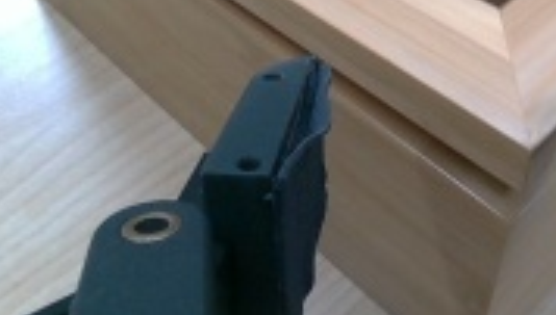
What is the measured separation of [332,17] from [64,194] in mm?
137

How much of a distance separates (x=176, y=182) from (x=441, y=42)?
13.3 centimetres

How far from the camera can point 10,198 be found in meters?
0.224

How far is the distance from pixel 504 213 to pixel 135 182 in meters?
0.144

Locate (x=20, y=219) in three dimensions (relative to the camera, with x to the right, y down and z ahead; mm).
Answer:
(-74, 17, 219)

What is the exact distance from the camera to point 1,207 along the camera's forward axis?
0.730 feet

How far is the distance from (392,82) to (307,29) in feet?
0.077

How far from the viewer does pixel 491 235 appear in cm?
10.9

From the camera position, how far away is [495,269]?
11.7cm

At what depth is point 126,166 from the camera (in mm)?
227

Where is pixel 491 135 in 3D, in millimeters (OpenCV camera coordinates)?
(30, -3, 92)

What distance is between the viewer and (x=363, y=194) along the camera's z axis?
151 millimetres

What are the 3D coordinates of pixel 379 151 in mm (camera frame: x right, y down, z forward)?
(19, -1, 128)

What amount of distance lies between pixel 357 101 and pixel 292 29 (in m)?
0.018

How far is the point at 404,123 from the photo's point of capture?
0.379 ft

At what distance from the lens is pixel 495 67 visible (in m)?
0.097

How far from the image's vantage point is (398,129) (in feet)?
0.383
